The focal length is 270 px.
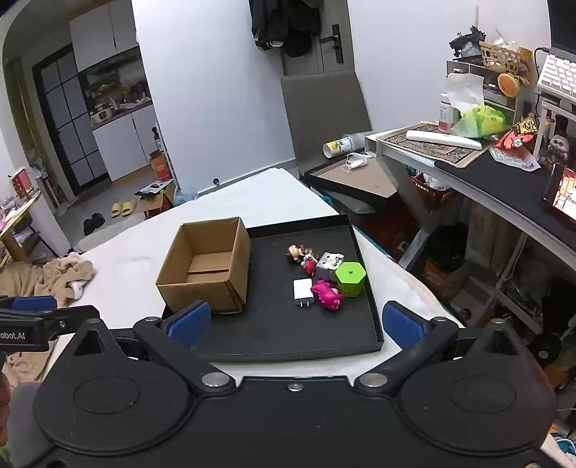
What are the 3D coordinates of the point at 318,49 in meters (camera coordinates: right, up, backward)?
(0.123, 1.028, -1.193)

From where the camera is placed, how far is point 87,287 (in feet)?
2.063

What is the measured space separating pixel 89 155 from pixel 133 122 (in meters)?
0.958

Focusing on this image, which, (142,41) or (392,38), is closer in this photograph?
(392,38)

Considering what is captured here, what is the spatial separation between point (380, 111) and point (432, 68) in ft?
1.175

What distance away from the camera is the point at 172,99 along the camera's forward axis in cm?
141.3

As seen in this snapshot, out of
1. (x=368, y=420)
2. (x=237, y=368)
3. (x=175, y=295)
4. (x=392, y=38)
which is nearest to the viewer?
(x=368, y=420)

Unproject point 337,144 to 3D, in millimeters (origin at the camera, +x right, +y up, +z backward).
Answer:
(164, 376, -1022)

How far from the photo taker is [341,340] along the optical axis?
431mm

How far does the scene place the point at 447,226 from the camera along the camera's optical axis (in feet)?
2.836

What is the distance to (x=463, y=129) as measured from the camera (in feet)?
1.478

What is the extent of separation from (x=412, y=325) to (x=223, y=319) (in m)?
0.458

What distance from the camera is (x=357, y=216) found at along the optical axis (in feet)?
2.469

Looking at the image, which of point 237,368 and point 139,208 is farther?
point 139,208

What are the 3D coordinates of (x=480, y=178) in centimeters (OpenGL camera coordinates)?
(30.1, 9.8, -35.6)

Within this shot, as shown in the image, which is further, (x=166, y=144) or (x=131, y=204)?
(x=131, y=204)

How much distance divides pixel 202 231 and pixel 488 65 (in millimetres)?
810

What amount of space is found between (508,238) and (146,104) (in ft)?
10.059

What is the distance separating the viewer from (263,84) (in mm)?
1625

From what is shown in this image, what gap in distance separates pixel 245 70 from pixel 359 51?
884 mm

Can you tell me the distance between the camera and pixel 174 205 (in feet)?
5.436

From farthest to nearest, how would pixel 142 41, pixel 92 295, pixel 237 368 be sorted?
pixel 142 41 → pixel 92 295 → pixel 237 368

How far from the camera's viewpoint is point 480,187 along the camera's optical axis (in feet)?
1.104
